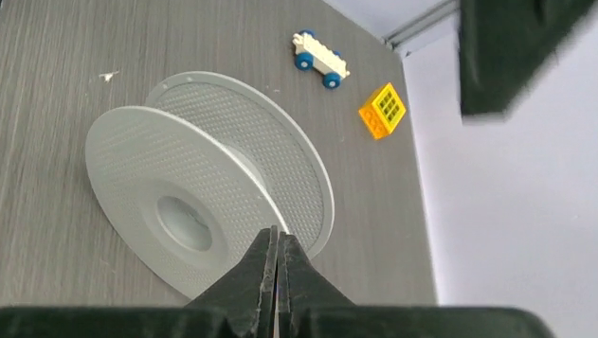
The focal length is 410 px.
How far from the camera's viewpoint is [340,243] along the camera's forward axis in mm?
593

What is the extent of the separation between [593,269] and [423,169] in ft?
1.101

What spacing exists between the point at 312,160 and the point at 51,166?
23.5cm

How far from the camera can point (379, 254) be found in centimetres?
65.2

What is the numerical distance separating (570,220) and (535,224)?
0.159 ft

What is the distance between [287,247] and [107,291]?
11.63 inches

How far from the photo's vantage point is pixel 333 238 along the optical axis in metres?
0.585

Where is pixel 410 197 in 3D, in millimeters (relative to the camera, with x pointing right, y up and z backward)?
(209, -54, -775)

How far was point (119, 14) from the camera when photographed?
0.455 metres

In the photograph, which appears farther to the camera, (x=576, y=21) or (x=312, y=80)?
(x=312, y=80)

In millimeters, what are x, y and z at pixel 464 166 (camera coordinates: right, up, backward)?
(316, 4, -792)

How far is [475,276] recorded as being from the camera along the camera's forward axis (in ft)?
2.376

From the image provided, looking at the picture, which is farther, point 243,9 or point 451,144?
point 451,144

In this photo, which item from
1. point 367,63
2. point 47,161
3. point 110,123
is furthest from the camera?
point 367,63

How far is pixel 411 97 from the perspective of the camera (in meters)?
0.919

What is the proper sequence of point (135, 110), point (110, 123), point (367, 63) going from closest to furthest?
point (135, 110) < point (110, 123) < point (367, 63)

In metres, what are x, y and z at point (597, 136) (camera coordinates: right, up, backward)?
(0.465, 0.049, -0.653)

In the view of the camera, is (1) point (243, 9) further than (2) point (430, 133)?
No

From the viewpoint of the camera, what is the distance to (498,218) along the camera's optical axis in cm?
72.4

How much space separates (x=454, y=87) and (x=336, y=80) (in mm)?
309

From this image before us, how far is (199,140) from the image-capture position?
0.808ft

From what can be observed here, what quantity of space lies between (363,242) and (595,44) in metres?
0.500

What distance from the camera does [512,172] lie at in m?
0.728
